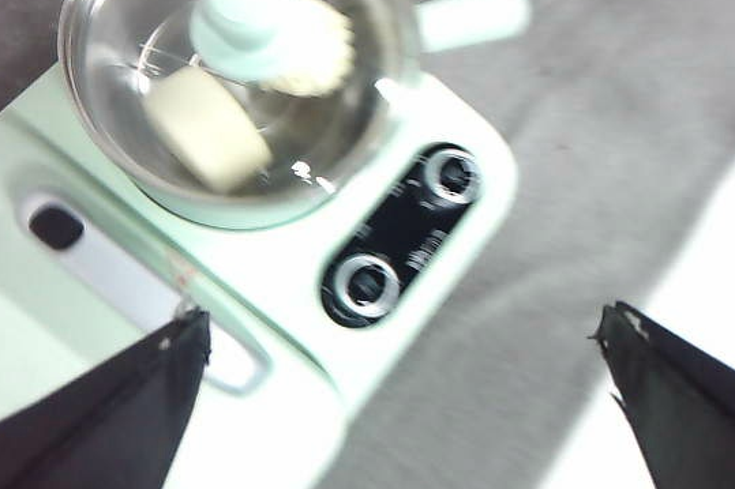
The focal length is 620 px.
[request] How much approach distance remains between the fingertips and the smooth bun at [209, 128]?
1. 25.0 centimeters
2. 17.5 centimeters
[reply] 2
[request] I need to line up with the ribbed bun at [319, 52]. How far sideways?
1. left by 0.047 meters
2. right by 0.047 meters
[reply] 1
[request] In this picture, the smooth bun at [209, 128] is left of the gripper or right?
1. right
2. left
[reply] 2
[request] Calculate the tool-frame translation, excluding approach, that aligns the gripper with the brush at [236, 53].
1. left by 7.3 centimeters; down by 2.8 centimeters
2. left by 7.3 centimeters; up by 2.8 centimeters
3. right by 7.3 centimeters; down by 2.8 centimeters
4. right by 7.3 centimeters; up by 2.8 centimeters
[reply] 2
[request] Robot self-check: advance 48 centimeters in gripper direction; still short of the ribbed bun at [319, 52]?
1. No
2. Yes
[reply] 1
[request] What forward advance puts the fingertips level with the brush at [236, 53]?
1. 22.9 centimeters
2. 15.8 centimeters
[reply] 2
